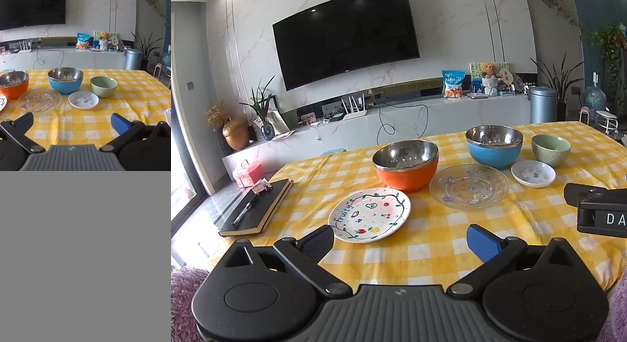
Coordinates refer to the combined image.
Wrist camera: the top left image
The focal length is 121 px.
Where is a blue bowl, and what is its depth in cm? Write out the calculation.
Location: (65, 81)
Opposite edges: (48, 81), (82, 81)
Span in the image = 82 − 48 = 34 px
Physical span ≈ 10.8 cm
Depth = focal length × physical span / span in the image = 121 × 10.8 / 34 = 38.4 cm
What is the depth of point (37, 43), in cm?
167.1
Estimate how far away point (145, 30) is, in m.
1.64
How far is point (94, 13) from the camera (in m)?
1.52
